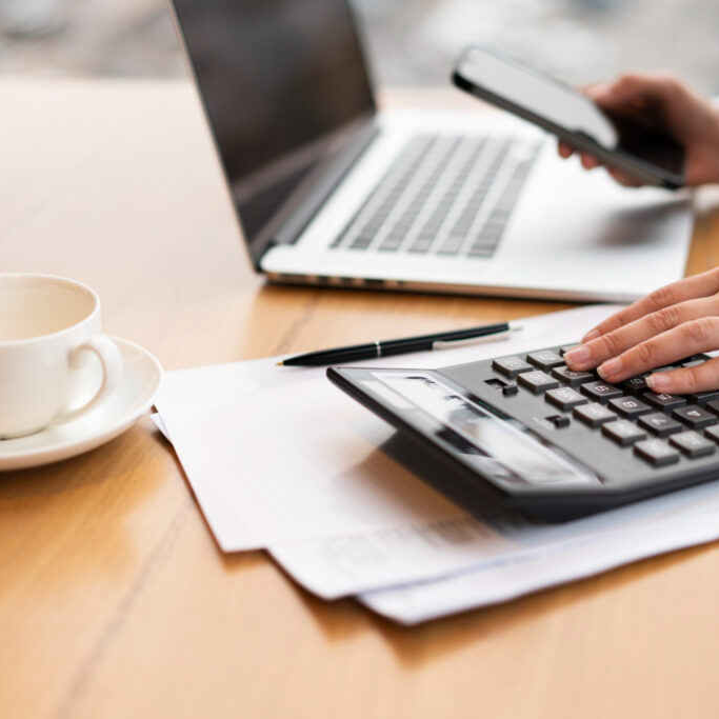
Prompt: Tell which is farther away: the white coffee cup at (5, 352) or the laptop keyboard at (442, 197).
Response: Probably the laptop keyboard.

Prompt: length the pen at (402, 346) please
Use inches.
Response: About 5.2in, I think.

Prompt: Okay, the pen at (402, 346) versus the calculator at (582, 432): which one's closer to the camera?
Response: The closer one is the calculator.

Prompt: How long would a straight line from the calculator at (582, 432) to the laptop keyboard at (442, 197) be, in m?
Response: Around 0.388m.

